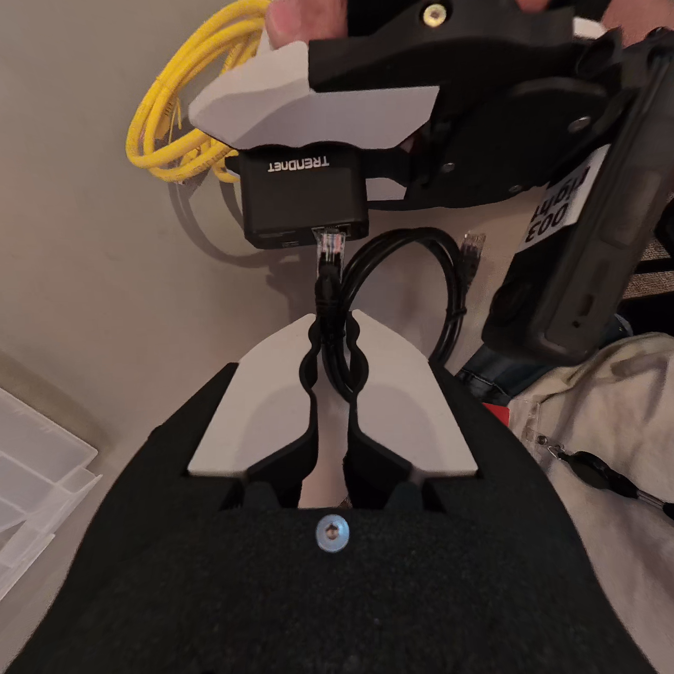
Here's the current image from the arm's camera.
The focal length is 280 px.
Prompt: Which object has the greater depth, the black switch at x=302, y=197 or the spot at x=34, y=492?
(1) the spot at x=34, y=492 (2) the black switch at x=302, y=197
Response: (1) the spot at x=34, y=492

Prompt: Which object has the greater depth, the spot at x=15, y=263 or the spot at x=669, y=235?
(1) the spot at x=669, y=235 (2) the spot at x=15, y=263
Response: (1) the spot at x=669, y=235

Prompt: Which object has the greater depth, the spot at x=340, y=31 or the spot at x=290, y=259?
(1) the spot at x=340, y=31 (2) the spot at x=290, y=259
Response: (2) the spot at x=290, y=259

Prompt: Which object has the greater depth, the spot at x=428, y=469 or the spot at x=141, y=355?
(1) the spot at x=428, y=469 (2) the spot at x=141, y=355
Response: (2) the spot at x=141, y=355

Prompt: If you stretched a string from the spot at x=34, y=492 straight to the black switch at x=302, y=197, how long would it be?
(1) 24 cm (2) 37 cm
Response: (1) 24 cm

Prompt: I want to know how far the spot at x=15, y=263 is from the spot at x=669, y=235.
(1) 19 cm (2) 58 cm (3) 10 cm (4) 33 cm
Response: (2) 58 cm

